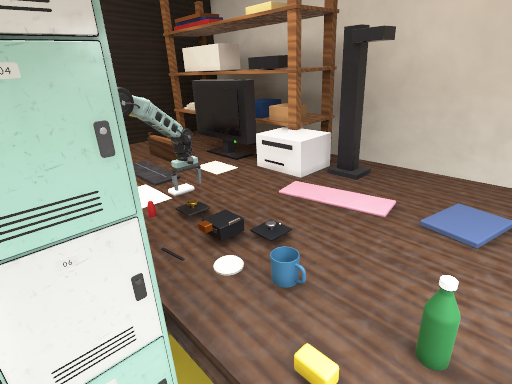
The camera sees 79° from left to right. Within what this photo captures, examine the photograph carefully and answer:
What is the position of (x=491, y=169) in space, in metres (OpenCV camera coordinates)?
(1.538, -0.147, 2.034)

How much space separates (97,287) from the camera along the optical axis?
1.861 ft

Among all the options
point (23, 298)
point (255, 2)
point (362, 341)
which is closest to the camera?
point (23, 298)

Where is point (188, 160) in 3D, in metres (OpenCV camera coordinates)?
(-0.283, -0.132, 1.307)

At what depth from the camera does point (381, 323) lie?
813 millimetres

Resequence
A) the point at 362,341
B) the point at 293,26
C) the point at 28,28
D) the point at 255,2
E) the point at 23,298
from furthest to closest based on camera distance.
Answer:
the point at 255,2 > the point at 293,26 > the point at 362,341 > the point at 23,298 > the point at 28,28

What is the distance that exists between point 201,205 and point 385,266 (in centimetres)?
84.7

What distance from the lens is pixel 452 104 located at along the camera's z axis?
2087 millimetres

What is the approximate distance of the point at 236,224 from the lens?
1223 mm

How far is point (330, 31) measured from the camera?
209.2cm

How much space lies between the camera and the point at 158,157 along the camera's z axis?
8.041 ft

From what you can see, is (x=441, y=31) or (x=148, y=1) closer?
(x=441, y=31)

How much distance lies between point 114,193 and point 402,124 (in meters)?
2.329

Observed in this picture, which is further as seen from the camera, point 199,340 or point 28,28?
point 199,340

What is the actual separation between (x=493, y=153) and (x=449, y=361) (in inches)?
71.89

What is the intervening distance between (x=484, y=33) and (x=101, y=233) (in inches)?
91.84

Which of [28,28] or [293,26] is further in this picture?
[293,26]

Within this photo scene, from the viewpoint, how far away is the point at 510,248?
1.094m

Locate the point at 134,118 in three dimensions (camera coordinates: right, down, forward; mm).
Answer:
(-1272, -770, 3261)

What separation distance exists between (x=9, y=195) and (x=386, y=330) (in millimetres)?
841

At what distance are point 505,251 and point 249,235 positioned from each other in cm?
91.0

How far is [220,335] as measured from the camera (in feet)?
2.632

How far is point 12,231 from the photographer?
0.457 meters
